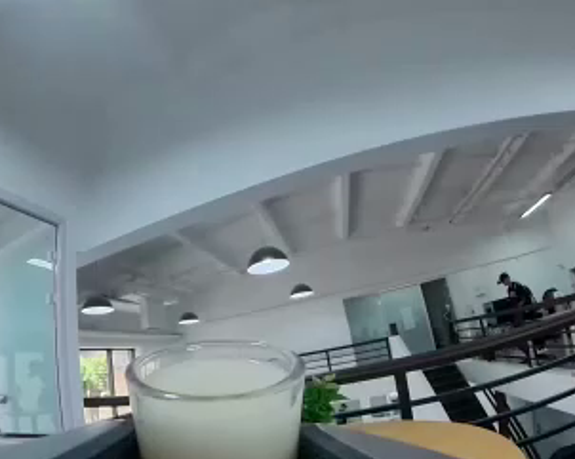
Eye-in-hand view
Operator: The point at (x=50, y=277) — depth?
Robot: 62.4 inches
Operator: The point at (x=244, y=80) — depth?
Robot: 83.9 inches
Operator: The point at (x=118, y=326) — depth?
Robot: 195.2 inches
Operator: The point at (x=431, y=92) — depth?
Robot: 70.6 inches
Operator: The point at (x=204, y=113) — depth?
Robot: 82.4 inches
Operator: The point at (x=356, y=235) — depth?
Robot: 281.6 inches
